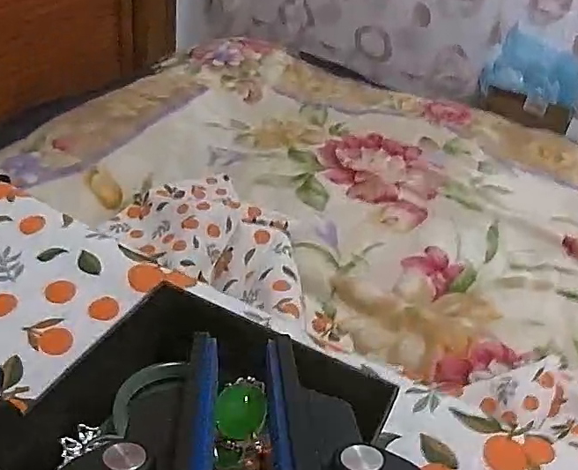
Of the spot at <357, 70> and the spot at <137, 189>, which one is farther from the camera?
spot at <357, 70>

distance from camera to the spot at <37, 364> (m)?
0.282

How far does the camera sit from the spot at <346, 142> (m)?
1.141

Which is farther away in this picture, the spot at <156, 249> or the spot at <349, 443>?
spot at <156, 249>

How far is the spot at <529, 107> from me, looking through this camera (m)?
1.654

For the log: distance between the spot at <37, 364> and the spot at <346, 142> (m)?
0.939

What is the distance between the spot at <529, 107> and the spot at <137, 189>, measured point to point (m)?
1.351

